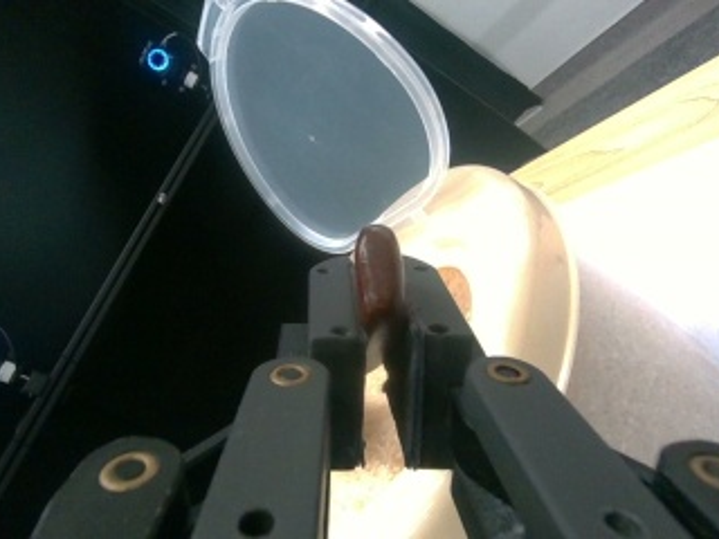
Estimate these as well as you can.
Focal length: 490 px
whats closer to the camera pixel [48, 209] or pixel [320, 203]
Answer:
Pixel [320, 203]
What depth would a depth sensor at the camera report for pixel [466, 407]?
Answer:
Around 2.9 in
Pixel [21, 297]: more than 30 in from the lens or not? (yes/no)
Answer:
Yes
